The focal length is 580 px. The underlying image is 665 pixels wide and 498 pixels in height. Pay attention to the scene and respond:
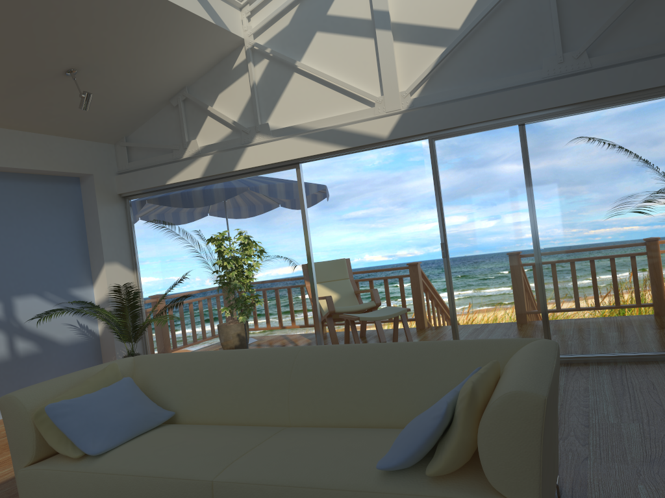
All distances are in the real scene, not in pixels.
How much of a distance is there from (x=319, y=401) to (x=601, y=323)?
2.79 meters

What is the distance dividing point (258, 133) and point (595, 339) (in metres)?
3.48

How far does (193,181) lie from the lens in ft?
19.4

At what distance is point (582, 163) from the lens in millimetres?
4437

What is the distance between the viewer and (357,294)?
23.2 feet

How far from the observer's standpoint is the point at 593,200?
4.42 meters

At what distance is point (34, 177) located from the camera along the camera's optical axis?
559 centimetres

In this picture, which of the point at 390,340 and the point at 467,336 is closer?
the point at 467,336

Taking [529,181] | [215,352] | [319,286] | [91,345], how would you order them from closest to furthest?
[215,352], [529,181], [91,345], [319,286]

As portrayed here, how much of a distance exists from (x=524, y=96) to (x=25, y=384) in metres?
5.02

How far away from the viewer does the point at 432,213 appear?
1153 cm

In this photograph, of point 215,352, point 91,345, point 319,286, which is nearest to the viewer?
point 215,352

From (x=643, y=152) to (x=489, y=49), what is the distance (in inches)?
56.7

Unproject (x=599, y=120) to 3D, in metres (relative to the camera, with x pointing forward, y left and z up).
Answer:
(4.37, -2.03, 0.97)

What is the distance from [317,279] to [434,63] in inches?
122

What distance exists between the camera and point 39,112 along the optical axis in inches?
203

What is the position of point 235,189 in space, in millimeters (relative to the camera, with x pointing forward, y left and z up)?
(5805, 979, 606)

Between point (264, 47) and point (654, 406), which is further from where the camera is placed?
point (264, 47)

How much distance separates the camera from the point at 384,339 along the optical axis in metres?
6.51

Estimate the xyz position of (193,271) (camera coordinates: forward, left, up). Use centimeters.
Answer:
(607, 147, -24)

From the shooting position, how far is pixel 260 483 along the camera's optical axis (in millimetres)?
2075

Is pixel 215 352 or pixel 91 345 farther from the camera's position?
pixel 91 345

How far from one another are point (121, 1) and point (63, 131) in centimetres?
180
